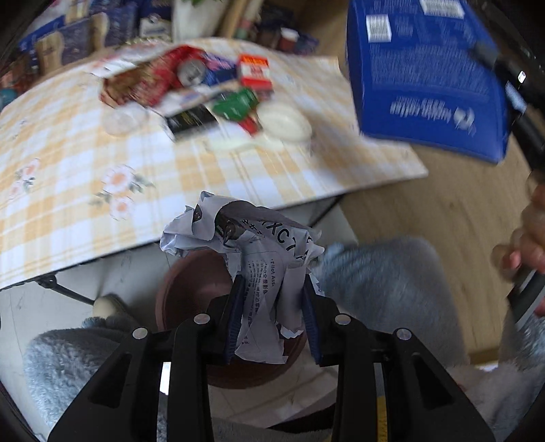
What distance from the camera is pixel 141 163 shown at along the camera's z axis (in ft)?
0.642

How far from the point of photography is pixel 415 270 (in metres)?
0.286

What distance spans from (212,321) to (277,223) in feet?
0.222

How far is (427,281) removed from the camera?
27.0cm

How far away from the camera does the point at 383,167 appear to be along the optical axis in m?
0.373

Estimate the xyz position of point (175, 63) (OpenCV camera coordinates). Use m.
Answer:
(-0.139, -0.239, 0.213)

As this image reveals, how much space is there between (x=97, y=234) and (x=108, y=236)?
13mm

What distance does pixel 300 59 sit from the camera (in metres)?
0.580

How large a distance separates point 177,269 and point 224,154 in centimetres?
19.5

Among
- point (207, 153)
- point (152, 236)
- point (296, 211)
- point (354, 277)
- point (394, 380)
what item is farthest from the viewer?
point (296, 211)

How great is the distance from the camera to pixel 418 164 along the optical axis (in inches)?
19.48

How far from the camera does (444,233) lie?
56.3 centimetres

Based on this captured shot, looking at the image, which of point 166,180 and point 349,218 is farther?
point 349,218

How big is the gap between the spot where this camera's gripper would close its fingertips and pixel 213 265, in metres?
0.313

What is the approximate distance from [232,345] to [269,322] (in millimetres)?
38

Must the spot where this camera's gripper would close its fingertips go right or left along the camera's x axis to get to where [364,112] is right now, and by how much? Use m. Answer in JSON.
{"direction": "right", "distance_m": 0.070}

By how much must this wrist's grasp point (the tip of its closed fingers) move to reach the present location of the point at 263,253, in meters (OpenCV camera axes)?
(-0.004, -0.020, -0.020)

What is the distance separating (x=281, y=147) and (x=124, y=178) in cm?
20.8

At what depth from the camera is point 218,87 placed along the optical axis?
12.22 inches

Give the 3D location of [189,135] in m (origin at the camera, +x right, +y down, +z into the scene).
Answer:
(-0.102, -0.113, 0.232)

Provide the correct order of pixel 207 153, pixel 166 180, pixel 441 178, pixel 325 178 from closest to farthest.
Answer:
1. pixel 166 180
2. pixel 207 153
3. pixel 325 178
4. pixel 441 178

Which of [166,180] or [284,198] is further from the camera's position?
[284,198]

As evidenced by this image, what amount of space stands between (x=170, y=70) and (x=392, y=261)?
474 millimetres

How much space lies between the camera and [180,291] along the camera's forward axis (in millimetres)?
358

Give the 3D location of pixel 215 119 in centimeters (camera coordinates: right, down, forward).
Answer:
(-7.3, -13.9, 24.1)

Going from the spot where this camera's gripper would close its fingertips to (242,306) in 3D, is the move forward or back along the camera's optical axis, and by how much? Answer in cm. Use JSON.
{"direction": "back", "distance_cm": 2.6}

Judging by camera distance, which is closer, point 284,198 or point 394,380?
point 394,380
